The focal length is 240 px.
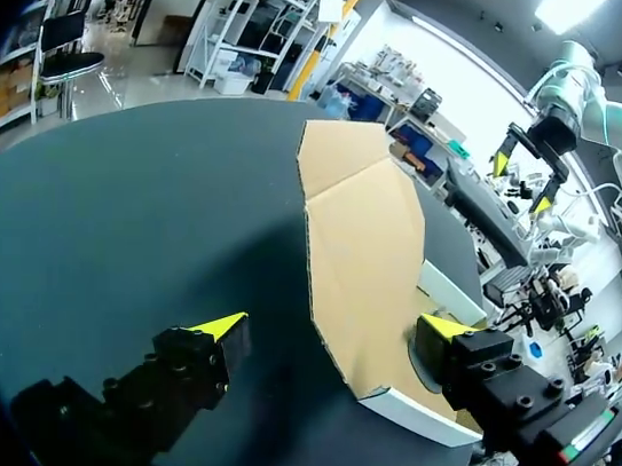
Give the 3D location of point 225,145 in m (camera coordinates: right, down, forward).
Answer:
(-0.128, -0.126, 0.324)

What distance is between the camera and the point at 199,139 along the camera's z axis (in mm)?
307

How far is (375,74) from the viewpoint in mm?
3954

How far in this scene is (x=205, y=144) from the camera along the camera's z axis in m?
0.30

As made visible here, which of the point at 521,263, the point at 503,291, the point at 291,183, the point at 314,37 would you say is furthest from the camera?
the point at 314,37

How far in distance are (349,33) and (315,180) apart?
494.3 centimetres

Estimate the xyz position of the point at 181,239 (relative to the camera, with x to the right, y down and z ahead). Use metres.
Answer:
(-0.116, 0.006, 0.195)

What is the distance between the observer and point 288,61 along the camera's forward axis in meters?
3.16

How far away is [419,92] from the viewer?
370.8 cm

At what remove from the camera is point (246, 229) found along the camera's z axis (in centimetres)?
24.1

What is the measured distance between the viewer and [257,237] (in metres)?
0.24

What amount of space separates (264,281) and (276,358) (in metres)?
0.07

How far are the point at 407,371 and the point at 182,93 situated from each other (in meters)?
2.90

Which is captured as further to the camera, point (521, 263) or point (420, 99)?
point (420, 99)

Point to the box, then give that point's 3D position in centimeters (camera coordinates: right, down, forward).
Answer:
(419, 407), at (8.0, 13.6, 13.6)

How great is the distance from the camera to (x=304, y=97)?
3.73 meters

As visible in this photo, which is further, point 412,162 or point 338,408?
point 412,162

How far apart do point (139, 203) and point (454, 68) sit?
16.774 feet
